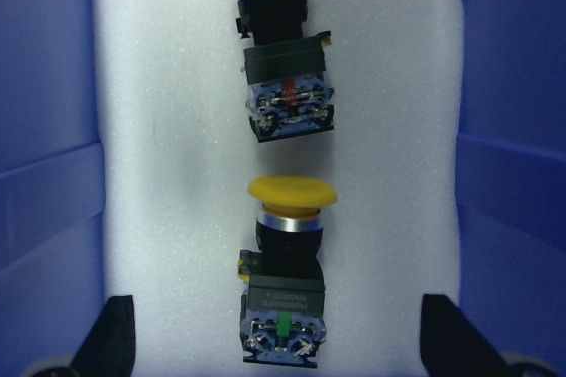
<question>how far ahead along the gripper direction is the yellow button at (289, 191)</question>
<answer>41mm from the fingertips.</answer>
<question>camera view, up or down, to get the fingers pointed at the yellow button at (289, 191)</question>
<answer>Up, in the camera frame.</answer>
